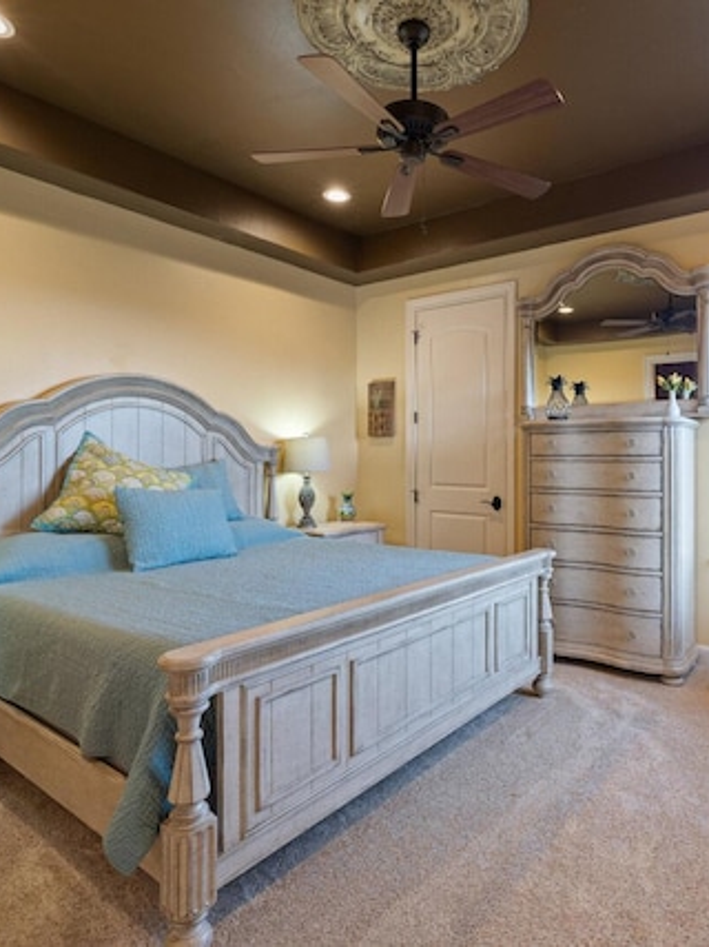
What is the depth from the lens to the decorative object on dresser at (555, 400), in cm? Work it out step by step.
Opposite edges: (560, 375), (555, 420)
Physical size parallel to the image plane ≈ 30.1 cm
Size in the image = sqrt((560 - 555)^2 + (420 - 375)^2) = 45 px
Focal length ≈ 620 px
Depth = focal length * physical size / size in the image = 620 * 30.1 / 45 = 414.7 cm
